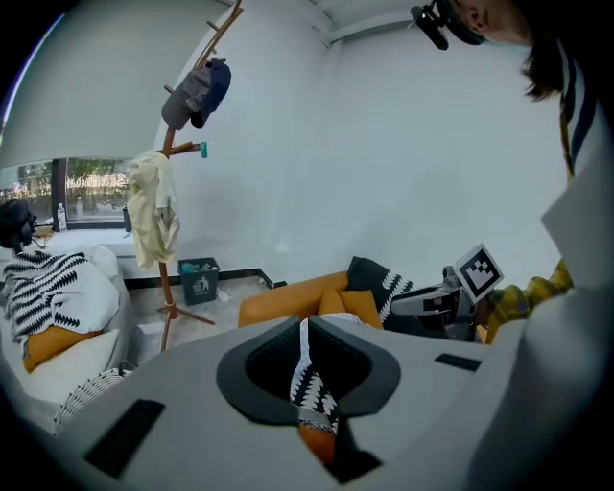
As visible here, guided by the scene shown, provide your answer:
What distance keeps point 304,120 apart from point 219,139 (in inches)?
29.49

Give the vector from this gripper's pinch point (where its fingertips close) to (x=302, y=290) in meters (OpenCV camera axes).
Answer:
(-0.008, 0.116, 0.432)

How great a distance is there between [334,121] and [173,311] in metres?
1.610

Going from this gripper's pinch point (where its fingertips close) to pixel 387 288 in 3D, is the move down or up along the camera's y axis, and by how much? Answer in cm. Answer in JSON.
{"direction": "down", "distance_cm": 15.4}

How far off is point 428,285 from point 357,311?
0.415 meters

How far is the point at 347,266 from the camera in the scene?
87.7 cm

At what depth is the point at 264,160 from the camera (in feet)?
3.352

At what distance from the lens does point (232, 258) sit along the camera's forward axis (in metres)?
1.205

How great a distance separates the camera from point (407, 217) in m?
0.655

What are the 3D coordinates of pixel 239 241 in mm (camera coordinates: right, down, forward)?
(-540, -41, 1182)

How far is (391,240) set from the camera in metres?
0.709

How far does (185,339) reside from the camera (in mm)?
604

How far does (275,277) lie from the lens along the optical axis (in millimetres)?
1319

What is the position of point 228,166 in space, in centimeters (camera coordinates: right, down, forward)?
(-52.0, -56.4, 88.6)

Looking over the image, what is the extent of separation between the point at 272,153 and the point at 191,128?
0.617 m

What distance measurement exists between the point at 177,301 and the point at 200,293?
0.674 ft

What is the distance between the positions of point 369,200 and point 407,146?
1.290 feet

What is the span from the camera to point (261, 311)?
0.402 metres

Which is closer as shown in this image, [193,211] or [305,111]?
[193,211]

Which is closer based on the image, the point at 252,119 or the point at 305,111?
the point at 252,119

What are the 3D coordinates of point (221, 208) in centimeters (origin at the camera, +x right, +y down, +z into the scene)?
(-60.3, -27.8, 97.7)

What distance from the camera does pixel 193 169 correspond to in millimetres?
743

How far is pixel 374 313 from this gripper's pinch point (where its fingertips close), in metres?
0.596

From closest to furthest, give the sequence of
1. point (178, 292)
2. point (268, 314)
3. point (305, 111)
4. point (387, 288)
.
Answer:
point (268, 314) < point (387, 288) < point (178, 292) < point (305, 111)

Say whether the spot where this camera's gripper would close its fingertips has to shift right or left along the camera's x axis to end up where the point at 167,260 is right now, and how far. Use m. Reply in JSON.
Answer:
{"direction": "left", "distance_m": 0.513}

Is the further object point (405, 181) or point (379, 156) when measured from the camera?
point (379, 156)

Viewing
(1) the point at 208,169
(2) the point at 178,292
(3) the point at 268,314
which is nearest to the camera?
(3) the point at 268,314
